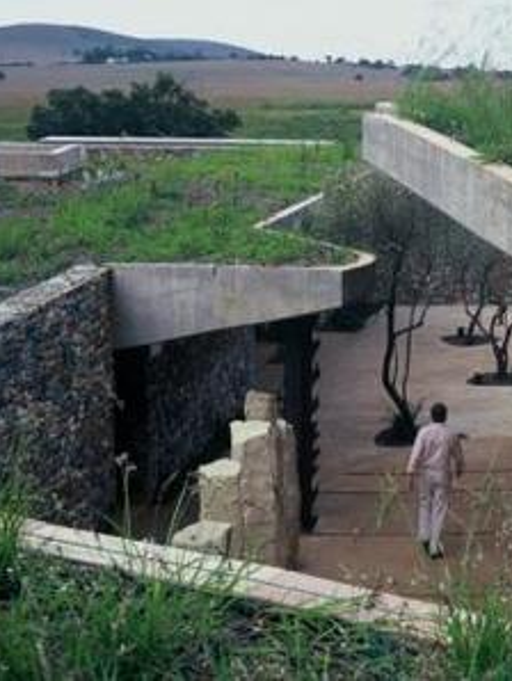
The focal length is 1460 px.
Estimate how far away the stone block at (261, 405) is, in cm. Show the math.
Opposite edges: (243, 406), (278, 406)
True span ≈ 29.6 cm
Apparent span = 278 - 243 = 35 px
Distance = focal length · true span / apparent span = 1460 · 29.6 / 35 = 1234.7 cm
